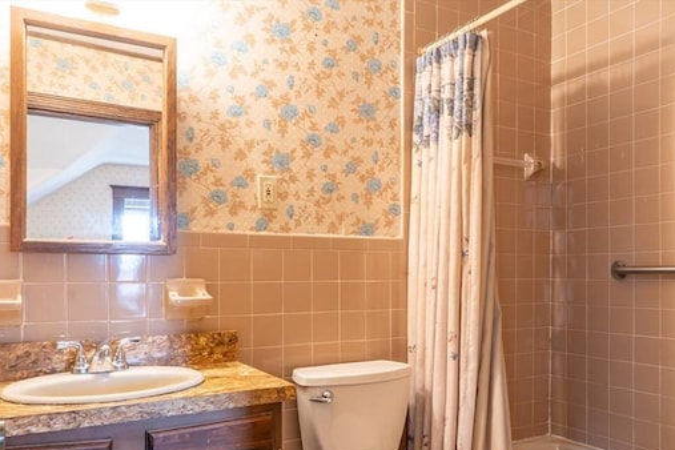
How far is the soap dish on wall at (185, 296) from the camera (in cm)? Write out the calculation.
Edges: (163, 298), (213, 298)
Actual span ≈ 15.6 cm
Span in the image = 213 − 163 = 50 px
Focal length ≈ 530 px
Distance from the camera = focal length × actual span ÷ span in the image = 530 × 15.6 ÷ 50 = 165.4 cm
